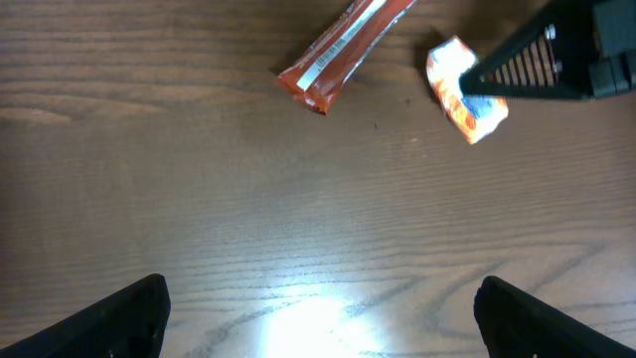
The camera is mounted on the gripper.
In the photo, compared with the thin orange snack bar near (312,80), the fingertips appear lower.
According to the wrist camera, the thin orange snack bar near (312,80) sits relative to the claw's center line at 3.0 centimeters up.
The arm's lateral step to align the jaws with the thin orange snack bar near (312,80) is 0.6 centimeters to the left.
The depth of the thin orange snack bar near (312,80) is 26.0 centimeters.
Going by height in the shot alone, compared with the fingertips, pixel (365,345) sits lower.
